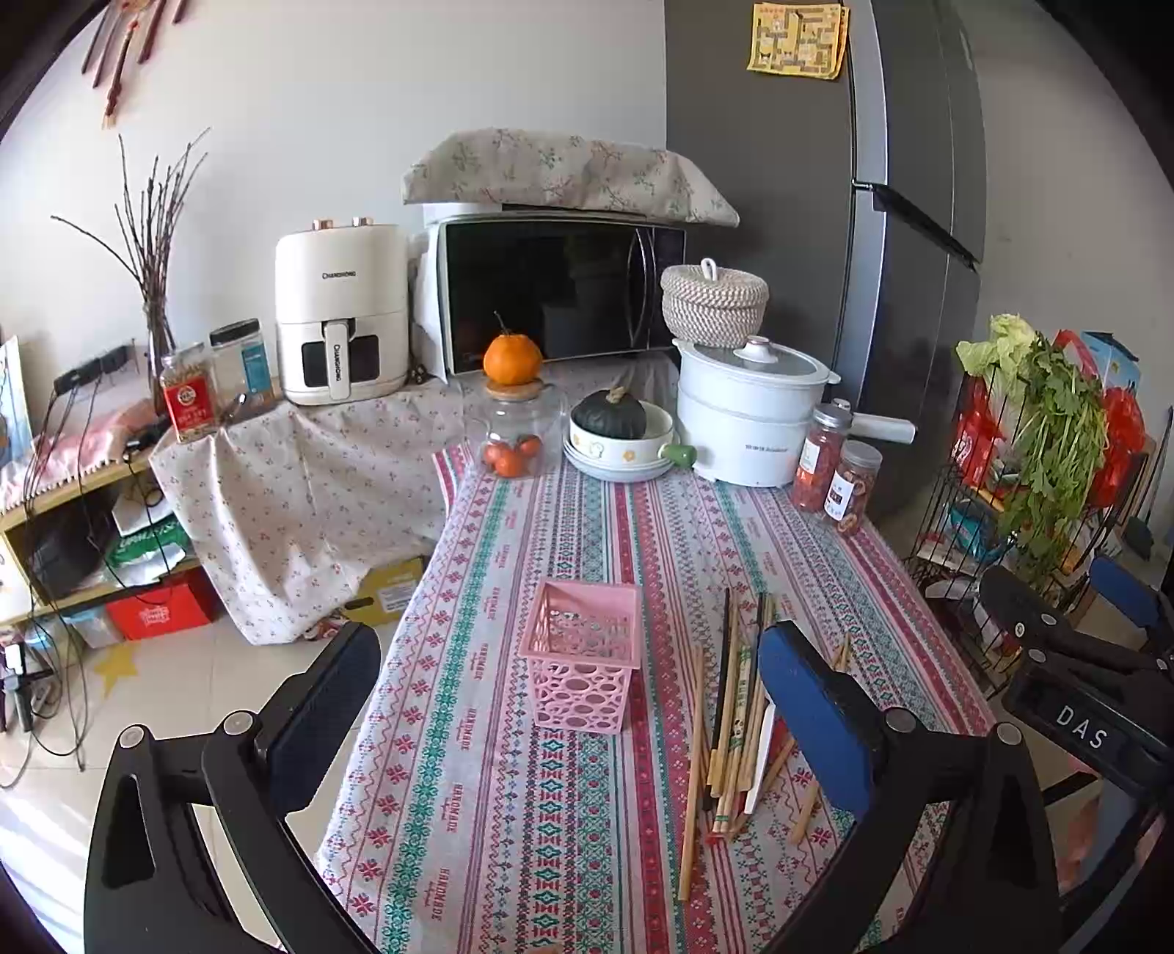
[request] Looking at the white electric pot at <748, 402> and the dark squash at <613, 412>, which would measure shorter in length if you took a ruler to it?
[reply] The dark squash.
[request] Which is it for the pink basket at <585, 630> to reach the dark squash: farther from the camera, or closer to it?
[reply] Farther.
[request] If the dark squash were slid to the pink basket at <585, 630>, which way would it move in the image, down or up?
[reply] Down.
[request] When the white electric pot at <748, 402> is moved over to the pink basket at <585, 630>, does it end up farther from the camera or closer to it?
[reply] Closer.
